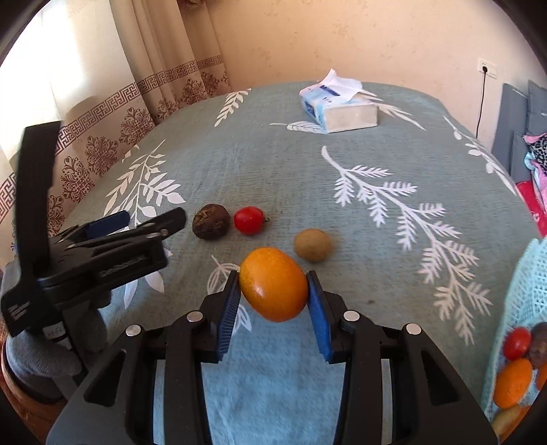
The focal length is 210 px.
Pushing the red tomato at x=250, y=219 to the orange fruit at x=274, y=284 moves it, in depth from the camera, closer
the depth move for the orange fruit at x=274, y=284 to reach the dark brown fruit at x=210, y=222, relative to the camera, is farther
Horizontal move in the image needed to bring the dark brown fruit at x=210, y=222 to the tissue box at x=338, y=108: right.
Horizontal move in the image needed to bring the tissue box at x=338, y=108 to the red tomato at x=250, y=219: left.
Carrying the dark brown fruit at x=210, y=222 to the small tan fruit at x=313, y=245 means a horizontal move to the right in the frame.
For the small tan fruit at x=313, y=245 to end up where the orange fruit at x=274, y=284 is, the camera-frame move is 1in left, 1in down and 2in back.
